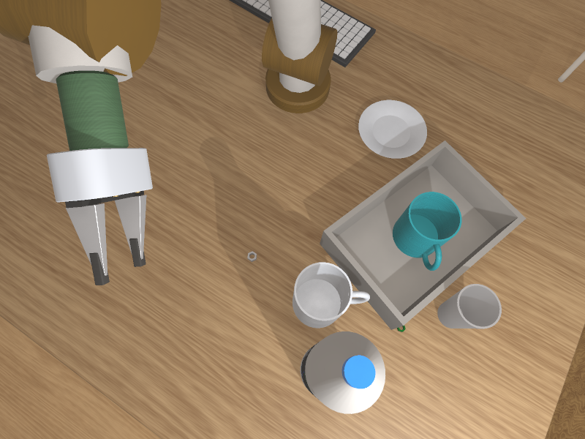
the plate located at column 393, row 129 camera depth	834 millimetres
distance from camera to the mug located at column 431, row 223	756 millimetres
3D distance between the mug located at column 431, row 223 and the bottle located at column 344, row 372	462 millimetres
the spot at pixel column 172, row 66 depth (from camera)	884 millimetres
the bottle located at column 344, row 372 camera range	373 millimetres
the spot at pixel column 402, row 363 depth value	671 millimetres
